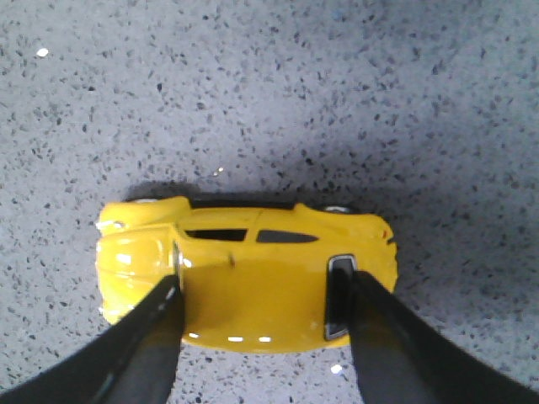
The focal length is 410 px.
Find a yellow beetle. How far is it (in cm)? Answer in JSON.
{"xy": [263, 269], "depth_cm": 11.4}
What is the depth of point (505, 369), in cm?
15.2
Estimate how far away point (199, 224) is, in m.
0.124
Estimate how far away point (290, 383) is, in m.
0.163
